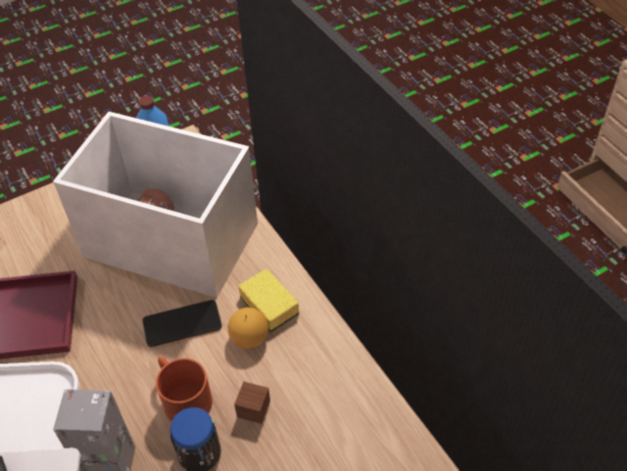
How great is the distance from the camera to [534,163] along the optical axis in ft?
9.79

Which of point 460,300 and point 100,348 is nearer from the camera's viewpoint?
point 460,300

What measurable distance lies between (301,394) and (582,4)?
283.3 centimetres

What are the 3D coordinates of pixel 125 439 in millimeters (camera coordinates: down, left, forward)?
(328, 303, 1304)

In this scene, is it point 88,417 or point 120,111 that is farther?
point 120,111

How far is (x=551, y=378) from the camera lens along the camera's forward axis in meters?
1.24

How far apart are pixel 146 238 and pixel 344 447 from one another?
20.52 inches

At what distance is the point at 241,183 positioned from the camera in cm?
152.2

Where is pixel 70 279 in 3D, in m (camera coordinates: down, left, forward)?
(0.086, 0.481, 1.594)

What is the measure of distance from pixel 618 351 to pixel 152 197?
0.95 meters

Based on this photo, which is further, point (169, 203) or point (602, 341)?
point (169, 203)

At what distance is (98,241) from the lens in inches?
61.63

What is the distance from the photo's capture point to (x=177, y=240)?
1460 millimetres

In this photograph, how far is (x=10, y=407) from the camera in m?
1.42

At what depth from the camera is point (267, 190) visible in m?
2.11

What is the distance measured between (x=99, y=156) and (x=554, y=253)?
0.91m

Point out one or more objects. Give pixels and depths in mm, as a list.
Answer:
- phone [181,323]: 1514 mm
- sponge [269,298]: 1509 mm

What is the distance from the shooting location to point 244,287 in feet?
5.01
